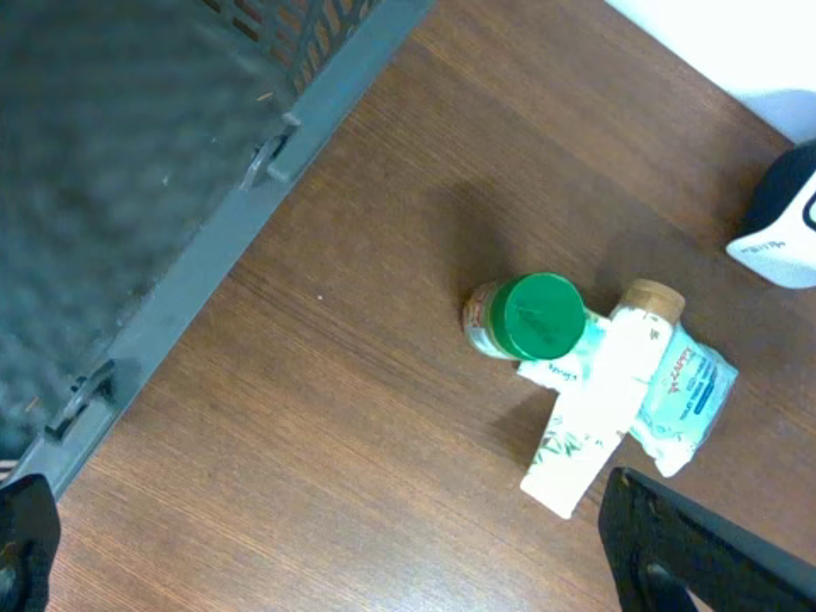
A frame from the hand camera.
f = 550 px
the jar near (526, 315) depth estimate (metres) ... 0.405
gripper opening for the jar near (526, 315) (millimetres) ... 60
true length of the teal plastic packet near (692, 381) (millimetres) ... 109
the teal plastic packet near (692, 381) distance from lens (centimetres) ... 47.7
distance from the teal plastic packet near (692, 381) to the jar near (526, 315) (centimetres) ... 19.5
